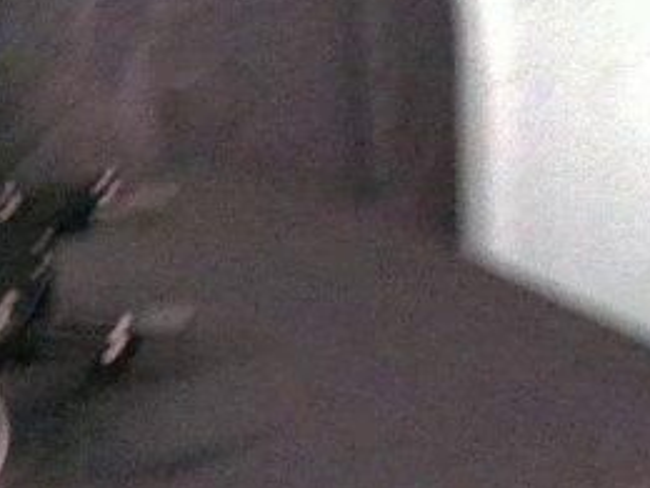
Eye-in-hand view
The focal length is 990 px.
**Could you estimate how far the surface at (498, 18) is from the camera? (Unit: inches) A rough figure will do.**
It's about 41 inches away.

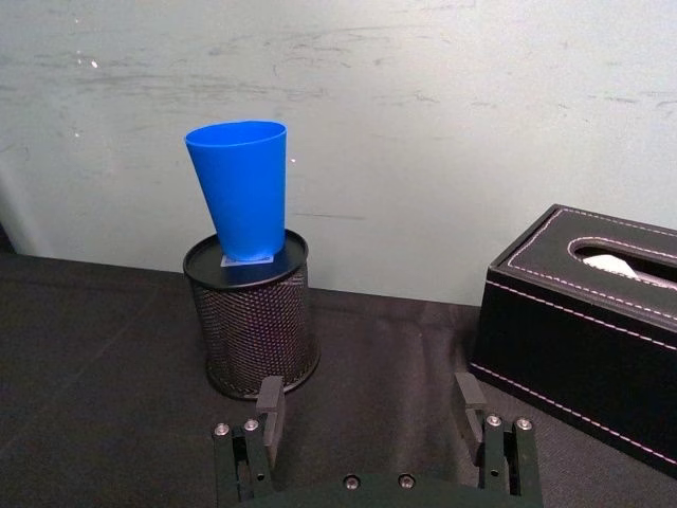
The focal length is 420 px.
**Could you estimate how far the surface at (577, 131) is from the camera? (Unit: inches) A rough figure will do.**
It's about 20 inches away.

